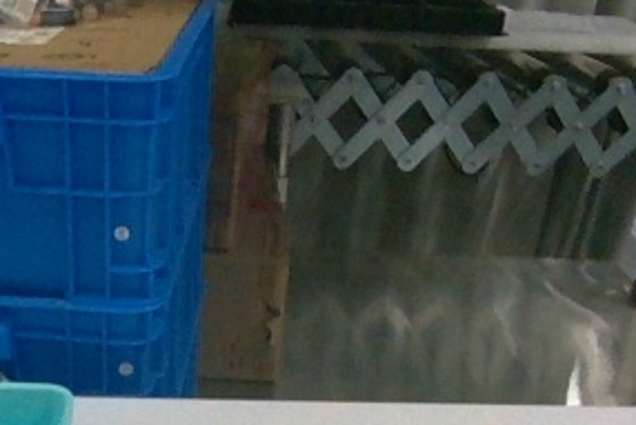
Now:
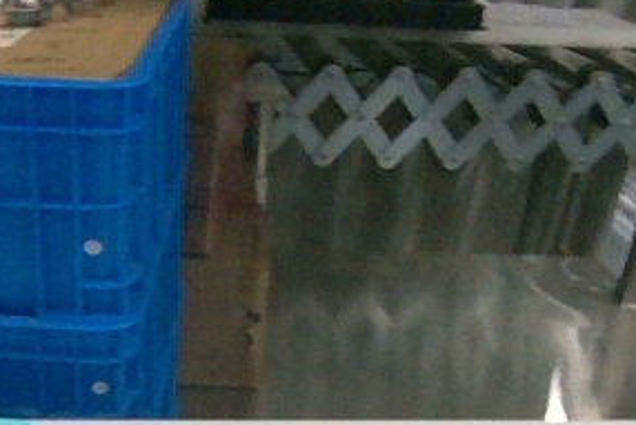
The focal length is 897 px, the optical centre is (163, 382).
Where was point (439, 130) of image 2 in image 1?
[458, 133]
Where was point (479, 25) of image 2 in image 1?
[499, 31]
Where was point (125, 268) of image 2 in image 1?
[152, 253]
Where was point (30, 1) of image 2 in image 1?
[63, 1]
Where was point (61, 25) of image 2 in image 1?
[92, 24]
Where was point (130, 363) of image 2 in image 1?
[154, 346]
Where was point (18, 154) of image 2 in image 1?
[53, 143]
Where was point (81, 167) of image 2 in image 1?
[111, 157]
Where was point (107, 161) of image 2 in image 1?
[137, 151]
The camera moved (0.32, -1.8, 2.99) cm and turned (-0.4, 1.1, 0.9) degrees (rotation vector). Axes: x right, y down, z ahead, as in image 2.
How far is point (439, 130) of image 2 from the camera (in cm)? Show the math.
Match in image 1: (458, 133)
Lens distortion: small
Corrected for the turn = (458, 133) rotated by (0.4, -1.1, -0.9) degrees = (436, 123)
Shift in y = 123 - 130 = -7 px, too small to triangulate
Depth ≈ 148.0 cm
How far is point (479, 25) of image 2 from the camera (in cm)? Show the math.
Match in image 1: (499, 31)
Lens distortion: small
Corrected for the turn = (499, 31) rotated by (0.4, -1.1, -0.9) degrees = (475, 21)
Shift in x = 475 - 479 = -4 px, too small to triangulate
Depth ≈ 152.2 cm
